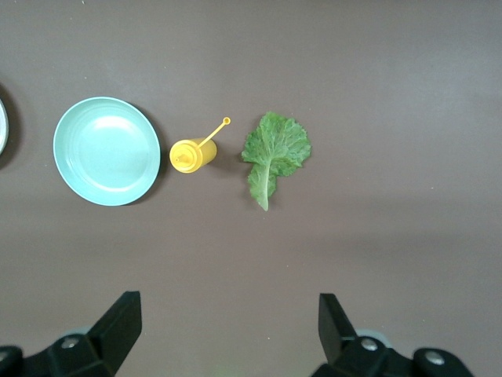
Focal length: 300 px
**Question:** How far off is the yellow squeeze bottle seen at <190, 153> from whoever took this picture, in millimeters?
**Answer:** Depth: 419 mm.

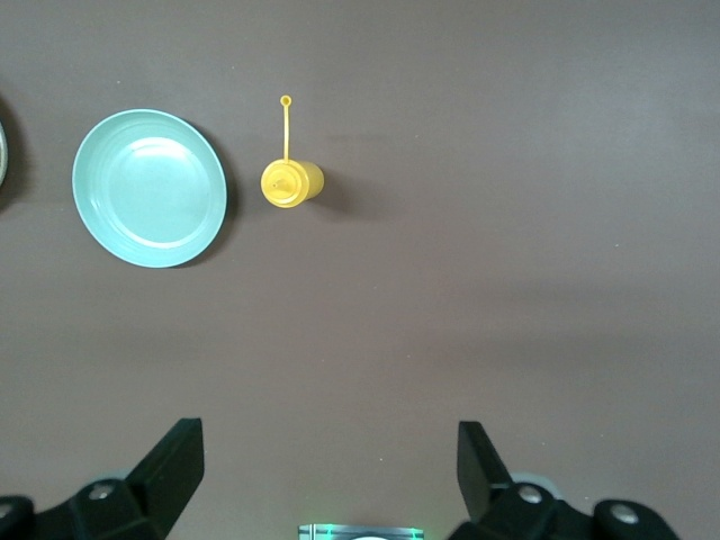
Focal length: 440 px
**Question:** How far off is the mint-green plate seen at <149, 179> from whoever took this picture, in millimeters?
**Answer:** Depth: 566 mm.

